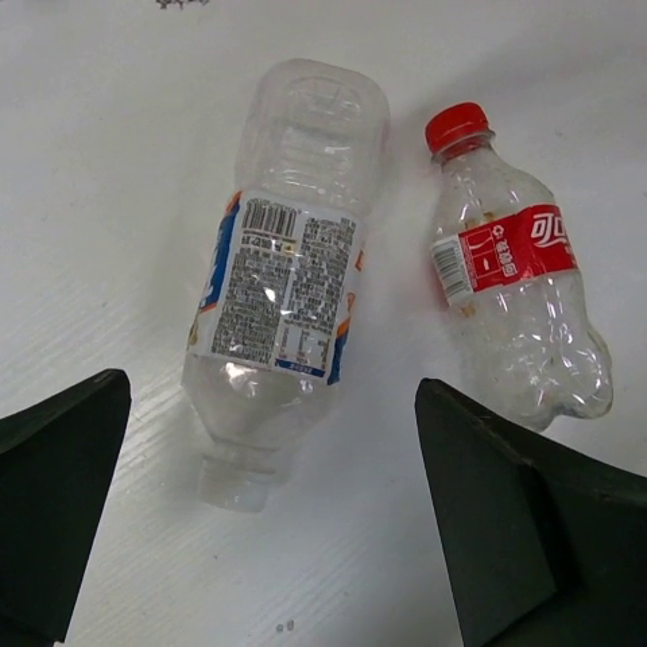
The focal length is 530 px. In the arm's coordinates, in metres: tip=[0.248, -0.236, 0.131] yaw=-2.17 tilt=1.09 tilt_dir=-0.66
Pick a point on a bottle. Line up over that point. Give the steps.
Bottle: pixel (268, 336)
Where the gripper would land: (257, 401)
Gap right in the image ≈ 0.003 m
Gap up in the image ≈ 0.025 m
Image right, in the arm's axes = (cos(yaw), sin(yaw)) = (cos(-2.17), sin(-2.17)) = (-0.564, -0.826)
Image up, in the arm's axes = (-sin(yaw), cos(yaw)) = (0.826, -0.564)
Move = gap right · image right + gap up · image up = 0.003 · (-0.564, -0.826) + 0.025 · (0.826, -0.564) = (0.019, -0.017) m
New position = tip + move = (0.248, -0.236) + (0.019, -0.017) = (0.267, -0.253) m
Length of the move = √(0.019² + (-0.017)²) = 0.025 m
Already lined up (within 0.02 m)? 0.025 ≥ 0.02, so no
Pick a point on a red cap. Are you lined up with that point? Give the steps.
Red cap: pixel (463, 120)
Where the gripper would land: (257, 401)
Gap right in the image ≈ 0.096 m
Gap up in the image ≈ 0.137 m
Image right, in the arm's axes = (cos(yaw), sin(yaw)) = (cos(-2.17), sin(-2.17)) = (-0.564, -0.826)
Image up, in the arm's axes = (-sin(yaw), cos(yaw)) = (0.826, -0.564)
Move = gap right · image right + gap up · image up = 0.096 · (-0.564, -0.826) + 0.137 · (0.826, -0.564) = (0.059, -0.157) m
New position = tip + move = (0.248, -0.236) + (0.059, -0.157) = (0.307, -0.393) m
Length of the move = √(0.059² + (-0.157)²) = 0.168 m
Lined up (within 0.02 m)? 0.168 ≥ 0.02, so no
